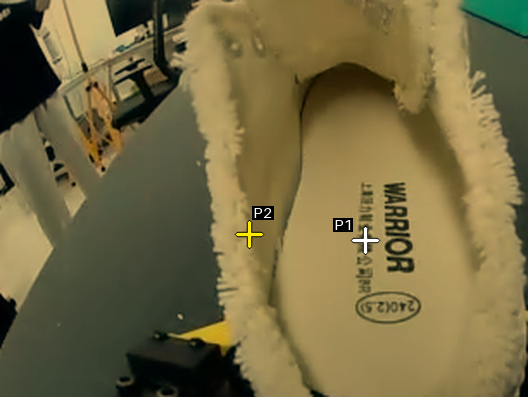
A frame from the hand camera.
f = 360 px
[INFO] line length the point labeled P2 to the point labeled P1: 35 mm
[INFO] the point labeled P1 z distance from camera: 104 mm
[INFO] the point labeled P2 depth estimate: 92 mm
